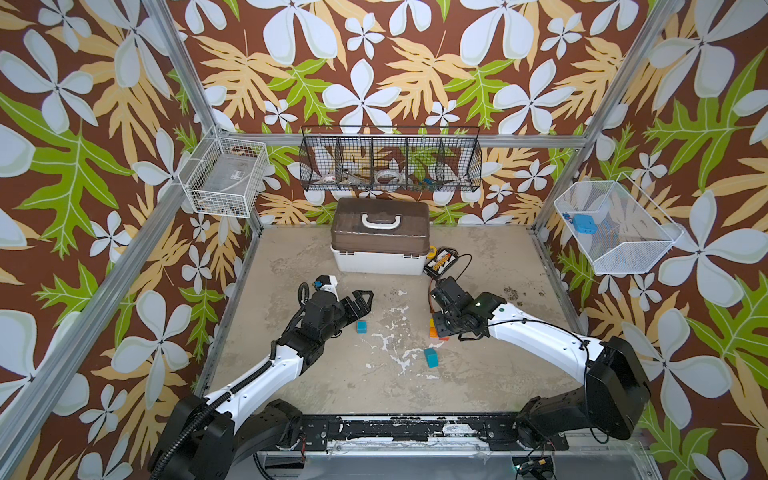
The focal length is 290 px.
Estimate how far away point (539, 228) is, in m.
1.242
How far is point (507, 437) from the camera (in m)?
0.751
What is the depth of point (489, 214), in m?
1.231
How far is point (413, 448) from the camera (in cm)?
74.6
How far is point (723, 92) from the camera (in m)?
0.577
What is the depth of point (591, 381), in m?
0.424
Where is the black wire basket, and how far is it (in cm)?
(339, 157), 98.0 cm
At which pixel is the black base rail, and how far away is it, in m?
(466, 432), 0.766 m
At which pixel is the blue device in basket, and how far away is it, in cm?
(583, 223), 87.4 cm
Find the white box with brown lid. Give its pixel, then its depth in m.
(368, 235), 0.908 m
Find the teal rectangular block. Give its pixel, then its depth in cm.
(431, 357), 88.3 cm
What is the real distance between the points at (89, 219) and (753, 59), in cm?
124.4
